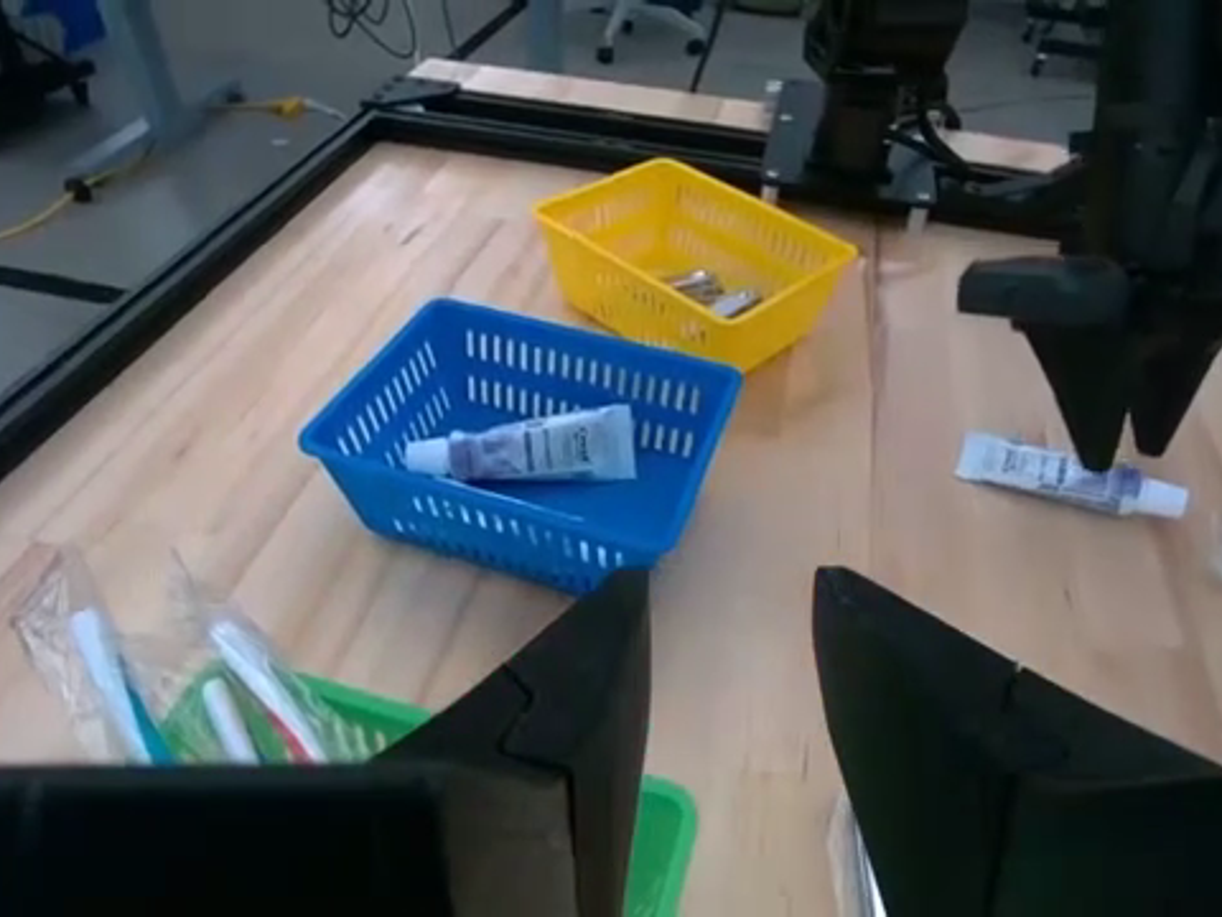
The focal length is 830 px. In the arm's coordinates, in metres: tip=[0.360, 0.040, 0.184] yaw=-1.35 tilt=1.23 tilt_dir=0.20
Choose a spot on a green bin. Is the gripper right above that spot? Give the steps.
Green bin: at (222, 689)
Where the gripper would land: below the image
Offset right in the image ≈ -0.126 m
Offset up in the image ≈ 0.065 m
Image right, in the arm's axes = (cos(yaw), sin(yaw)) = (cos(-1.35), sin(-1.35)) = (0.219, -0.976)
Image up, in the arm's axes = (-sin(yaw), cos(yaw)) = (0.976, 0.219)
Move = offset right × image right + offset up × image up = -0.126 × (0.219, -0.976) + 0.065 × (0.976, 0.219) = (0.036, 0.137) m
Target = tip + move = (0.360, 0.040) + (0.036, 0.137) = (0.396, 0.177) m
Distance to move = √(0.036² + 0.137²) = 0.142 m
Lined up (within 0.02 m)? 0.142 ≥ 0.02, so no
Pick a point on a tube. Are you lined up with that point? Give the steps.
Tube: at (1070, 477)
Where the gripper would land: below the image
Offset right in the image ≈ 0.200 m
Offset up in the image ≈ 0.233 m
Image right, in the arm's axes = (cos(yaw), sin(yaw)) = (cos(-1.35), sin(-1.35)) = (0.219, -0.976)
Image up, in the arm's axes = (-sin(yaw), cos(yaw)) = (0.976, 0.219)
Move = offset right × image right + offset up × image up = 0.200 × (0.219, -0.976) + 0.233 × (0.976, 0.219) = (0.271, -0.144) m
Target = tip + move = (0.360, 0.040) + (0.271, -0.144) = (0.631, -0.104) m
Distance to move = √(0.271² + (-0.144)²) = 0.307 m
Lined up (within 0.02 m)? 0.307 ≥ 0.02, so no
